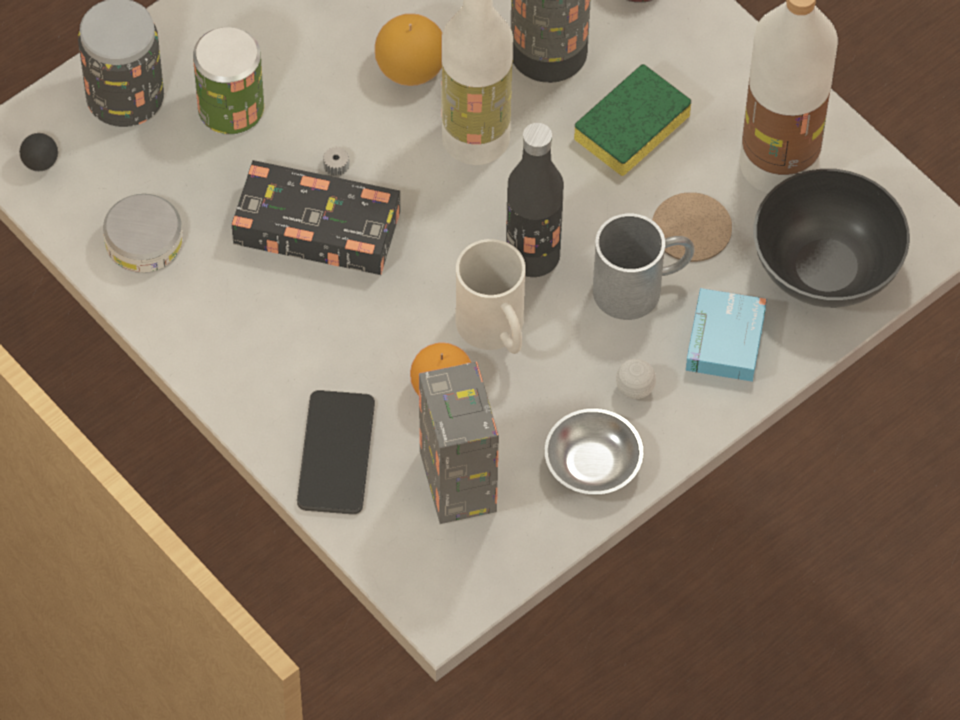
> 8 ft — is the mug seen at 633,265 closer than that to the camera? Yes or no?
No.
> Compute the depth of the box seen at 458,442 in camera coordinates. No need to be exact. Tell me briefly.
Maybe 13 ft.
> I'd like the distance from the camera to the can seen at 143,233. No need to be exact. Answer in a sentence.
The can seen at 143,233 sits about 14 ft away.
